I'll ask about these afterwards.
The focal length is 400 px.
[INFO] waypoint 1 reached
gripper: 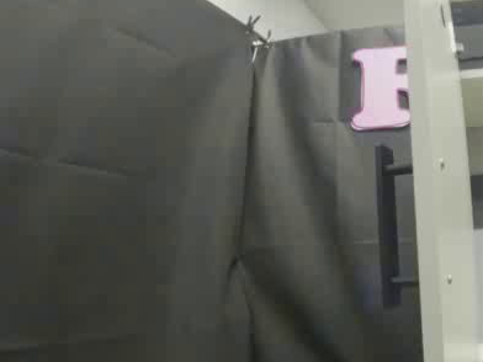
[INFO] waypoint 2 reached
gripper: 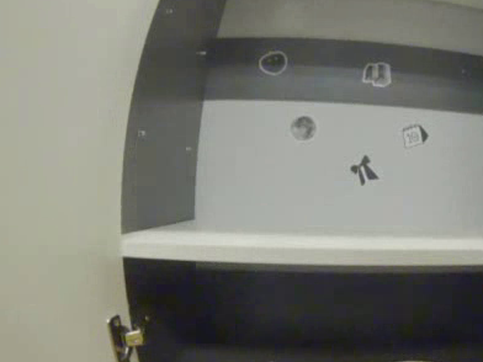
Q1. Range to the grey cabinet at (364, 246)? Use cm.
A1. roughly 30.6 cm

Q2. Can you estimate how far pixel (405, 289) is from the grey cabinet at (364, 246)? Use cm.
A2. roughly 29.0 cm

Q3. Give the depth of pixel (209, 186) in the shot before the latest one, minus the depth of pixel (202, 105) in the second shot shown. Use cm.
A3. 49.6 cm

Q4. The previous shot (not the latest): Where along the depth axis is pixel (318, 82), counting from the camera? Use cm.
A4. roughly 123.3 cm

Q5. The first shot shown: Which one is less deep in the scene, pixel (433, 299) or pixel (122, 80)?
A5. pixel (433, 299)

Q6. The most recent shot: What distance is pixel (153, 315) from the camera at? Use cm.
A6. roughly 41.1 cm

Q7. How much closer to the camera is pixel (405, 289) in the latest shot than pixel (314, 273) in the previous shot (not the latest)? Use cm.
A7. 51.8 cm

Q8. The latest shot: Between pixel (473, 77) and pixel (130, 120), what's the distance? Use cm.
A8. roughly 54.6 cm

